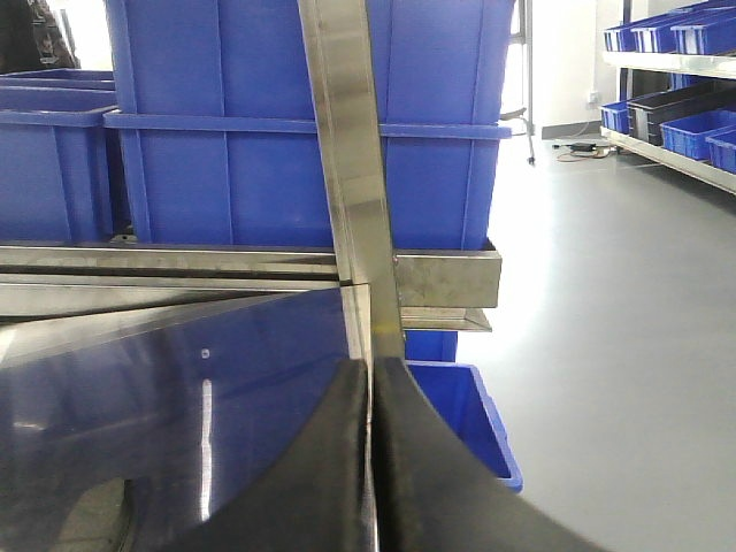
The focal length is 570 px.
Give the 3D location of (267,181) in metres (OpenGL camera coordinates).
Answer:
(-0.121, 0.095, -0.687)

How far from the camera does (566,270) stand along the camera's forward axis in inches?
105.44

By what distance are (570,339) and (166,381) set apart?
1892mm

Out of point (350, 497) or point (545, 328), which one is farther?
point (545, 328)

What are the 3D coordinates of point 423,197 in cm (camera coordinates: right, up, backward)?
(7.0, 7.7, -70.7)

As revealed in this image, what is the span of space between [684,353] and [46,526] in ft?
6.80

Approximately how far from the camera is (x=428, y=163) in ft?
2.26

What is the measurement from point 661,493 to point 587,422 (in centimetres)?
30.0

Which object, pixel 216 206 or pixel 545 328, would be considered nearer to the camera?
pixel 216 206

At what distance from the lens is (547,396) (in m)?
1.82

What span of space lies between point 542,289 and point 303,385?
7.343ft

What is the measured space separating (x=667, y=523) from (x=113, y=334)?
132.5cm

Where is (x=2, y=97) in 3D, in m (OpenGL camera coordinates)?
(-0.542, 0.242, -0.850)

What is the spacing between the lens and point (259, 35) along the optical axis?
0.63m

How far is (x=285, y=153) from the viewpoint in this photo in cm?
67.4

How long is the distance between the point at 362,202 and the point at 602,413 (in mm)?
1424

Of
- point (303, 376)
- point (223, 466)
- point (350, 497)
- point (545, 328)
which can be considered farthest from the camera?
point (545, 328)

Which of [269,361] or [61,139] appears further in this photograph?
[61,139]

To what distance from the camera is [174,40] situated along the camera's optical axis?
63.1cm

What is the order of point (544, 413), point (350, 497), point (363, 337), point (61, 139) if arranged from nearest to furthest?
point (350, 497) → point (363, 337) → point (61, 139) → point (544, 413)

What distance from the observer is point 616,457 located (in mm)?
1548

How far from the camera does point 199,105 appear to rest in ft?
2.15

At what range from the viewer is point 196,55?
0.64 m
